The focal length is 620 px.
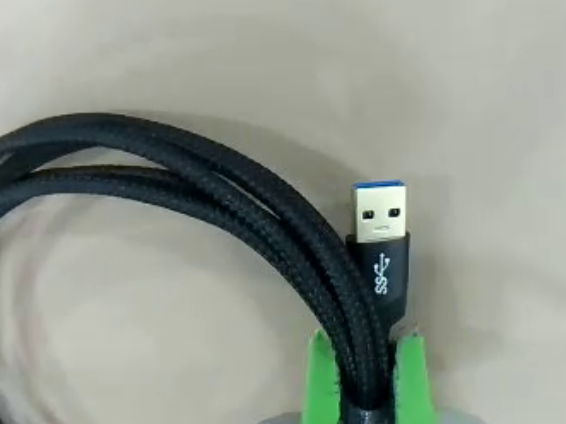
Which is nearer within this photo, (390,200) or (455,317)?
(390,200)

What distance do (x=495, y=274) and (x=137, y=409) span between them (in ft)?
0.368

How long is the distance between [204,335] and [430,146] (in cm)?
7.9

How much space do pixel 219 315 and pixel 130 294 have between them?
1.02 inches

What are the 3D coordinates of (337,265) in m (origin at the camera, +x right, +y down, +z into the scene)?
(0.012, 0.012, 0.132)

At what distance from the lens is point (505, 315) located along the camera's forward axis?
153mm

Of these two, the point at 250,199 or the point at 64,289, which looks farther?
the point at 64,289

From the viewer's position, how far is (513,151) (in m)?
0.141

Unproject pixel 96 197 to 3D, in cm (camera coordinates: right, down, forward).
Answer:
(-5.0, -0.4, 16.1)

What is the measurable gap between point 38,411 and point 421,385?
13.0 centimetres

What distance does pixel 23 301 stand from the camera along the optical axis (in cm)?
17.5

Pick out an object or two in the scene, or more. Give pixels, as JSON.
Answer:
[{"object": "black braided cable coil", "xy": [235, 207]}]

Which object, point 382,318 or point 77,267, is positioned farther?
point 77,267

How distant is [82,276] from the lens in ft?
0.555

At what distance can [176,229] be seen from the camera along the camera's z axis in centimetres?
16.0

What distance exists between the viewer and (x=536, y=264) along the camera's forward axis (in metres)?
0.148

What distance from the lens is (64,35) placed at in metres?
0.150

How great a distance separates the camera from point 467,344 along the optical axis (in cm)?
15.7
